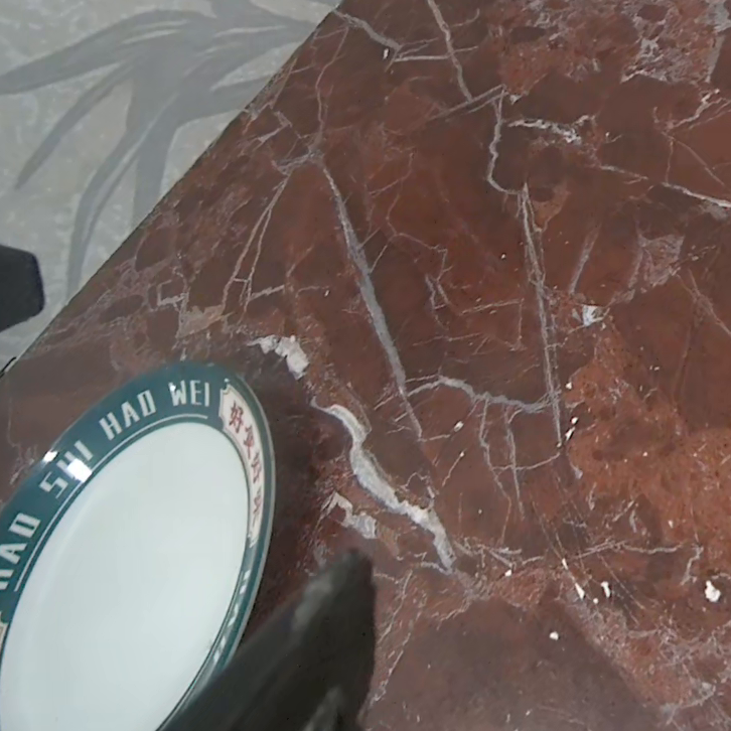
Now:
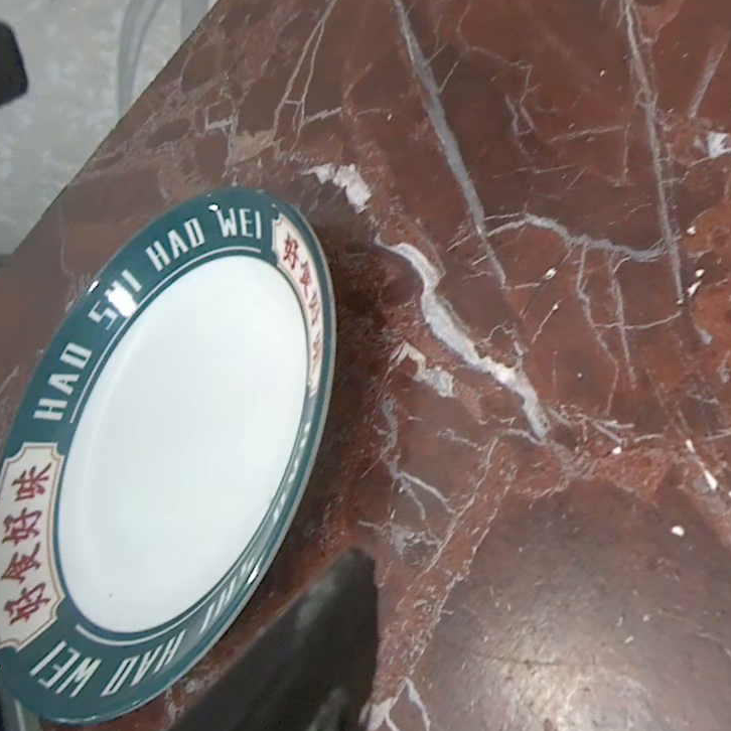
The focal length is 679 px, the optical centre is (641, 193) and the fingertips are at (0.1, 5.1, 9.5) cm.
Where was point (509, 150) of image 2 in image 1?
[428, 321]
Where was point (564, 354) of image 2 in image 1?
[468, 495]
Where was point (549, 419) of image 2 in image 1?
[454, 551]
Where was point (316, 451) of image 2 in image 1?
[254, 596]
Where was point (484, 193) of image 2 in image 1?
[406, 359]
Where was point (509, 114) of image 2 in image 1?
[428, 290]
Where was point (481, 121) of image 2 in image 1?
[405, 296]
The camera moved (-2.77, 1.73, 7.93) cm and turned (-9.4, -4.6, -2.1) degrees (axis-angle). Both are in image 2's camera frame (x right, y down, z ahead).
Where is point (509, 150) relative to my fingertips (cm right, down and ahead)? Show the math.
In image 1: (428, 321)
Lens distortion: small, but non-square pixels can throw off triangulation
Depth ≈ 29.5 cm
Right of the camera ≈ -5.7 cm
Down from the camera ≈ -1.7 cm
From the fingertips = (right, down, depth) - fingertips = (-5.7, -1.7, 29.5) - (0.1, 5.1, 9.5) = (-5.8, -6.8, 20.0) cm
If I closed now, would that point be between the fingertips? no
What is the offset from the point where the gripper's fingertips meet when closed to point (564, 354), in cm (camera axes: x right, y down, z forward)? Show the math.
In image 1: (468, 495)
Lens distortion: small
Corrected for the turn = (468, 495) rotated by (9.4, 4.6, 2.1) degrees = (525, 361)
Disparity in x = 525 - 564 = -39 px
Pixels from centre = 525 - 641 = -116 px
Depth = (focal length × move right - pixels from centre × move ahead) / disparity = (679 × (-2.77) - (-116) × 7.93) / (-39) = (-1880.83 - (-919.88)) / (-39) = -960.95 / (-39) = 24.6 cm
Right of the camera ≈ -2.8 cm
Down from the camera ≈ 5.4 cm
From the fingertips = (right, down, depth) - fingertips = (-2.8, 5.4, 24.6) - (0.1, 5.1, 9.5) = (-2.9, 0.3, 15.1) cm
If I closed now, would that point be between the fingertips? no
